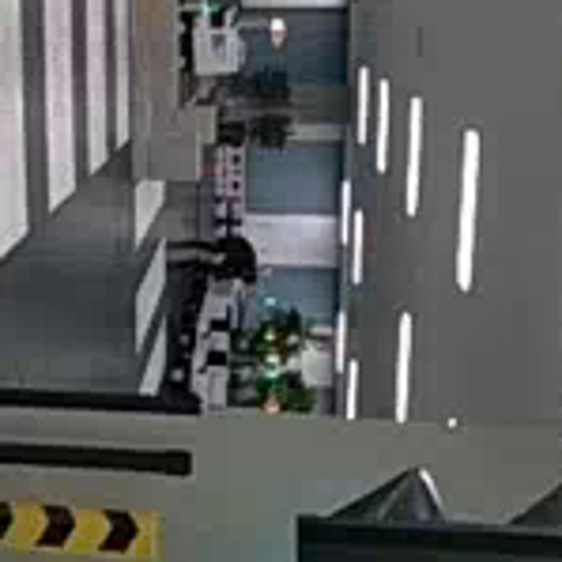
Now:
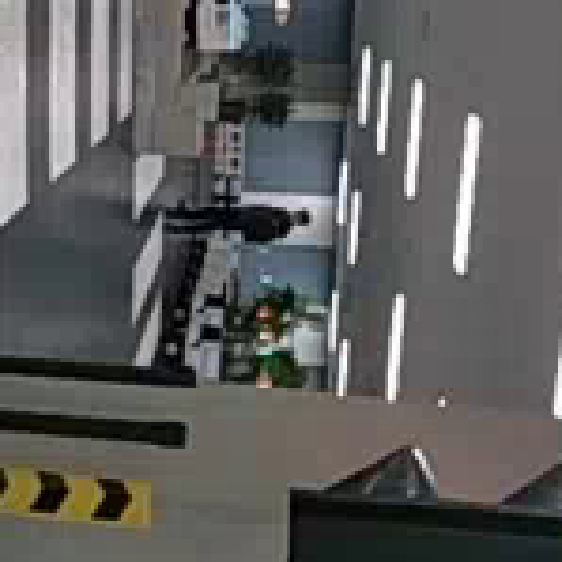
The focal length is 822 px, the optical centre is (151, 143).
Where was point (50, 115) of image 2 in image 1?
[48, 144]
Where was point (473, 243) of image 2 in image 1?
[476, 259]
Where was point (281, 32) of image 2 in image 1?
[277, 53]
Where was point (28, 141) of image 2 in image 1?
[26, 172]
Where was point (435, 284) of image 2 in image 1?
[440, 302]
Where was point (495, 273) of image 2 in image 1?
[500, 288]
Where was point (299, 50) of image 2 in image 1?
[296, 71]
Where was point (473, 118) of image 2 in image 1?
[471, 134]
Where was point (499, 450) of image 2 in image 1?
[509, 469]
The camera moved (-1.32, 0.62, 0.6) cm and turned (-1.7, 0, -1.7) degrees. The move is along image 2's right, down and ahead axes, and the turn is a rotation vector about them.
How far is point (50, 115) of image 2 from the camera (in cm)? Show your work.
In image 1: (48, 144)
Lens distortion: small
With the camera's turn undone = (48, 144) rotated by (1.7, 0, 1.7) degrees = (48, 117)
Parallax in x = 48 - 50 = -2 px, too small to triangulate
Depth by eye: about 416.0 cm
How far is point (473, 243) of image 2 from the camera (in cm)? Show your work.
In image 1: (476, 259)
Lens distortion: small
With the camera's turn undone = (476, 259) rotated by (1.7, 0, 1.7) degrees = (472, 244)
Parallax in x = 472 - 473 = -1 px, too small to triangulate
Depth by eye: about 608.2 cm
